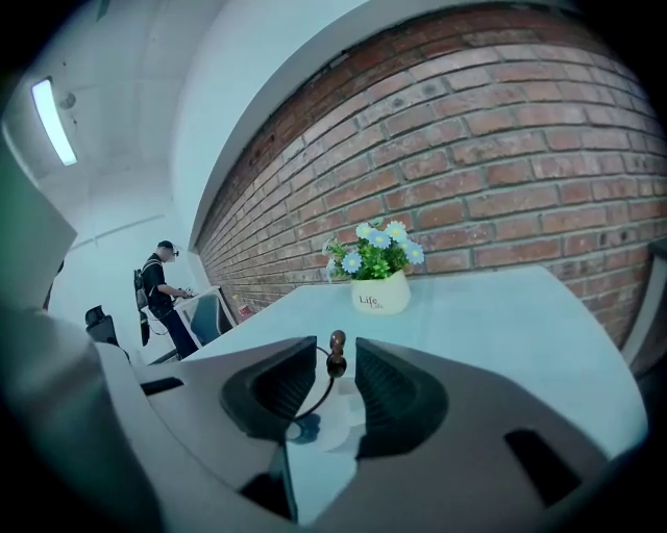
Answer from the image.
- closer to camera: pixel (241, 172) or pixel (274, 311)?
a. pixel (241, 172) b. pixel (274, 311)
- b
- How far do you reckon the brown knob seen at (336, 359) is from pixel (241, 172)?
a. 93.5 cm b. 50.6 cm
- a
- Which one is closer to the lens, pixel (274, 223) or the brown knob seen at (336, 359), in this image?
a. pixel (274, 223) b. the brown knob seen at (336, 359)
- b
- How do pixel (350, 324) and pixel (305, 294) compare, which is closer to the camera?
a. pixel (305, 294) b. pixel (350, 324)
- b
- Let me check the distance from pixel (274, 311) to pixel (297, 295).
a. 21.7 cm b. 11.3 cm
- b
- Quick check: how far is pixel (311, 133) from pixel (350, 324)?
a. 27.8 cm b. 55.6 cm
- b
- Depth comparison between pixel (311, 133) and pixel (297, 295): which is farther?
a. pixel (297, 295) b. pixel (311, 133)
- a
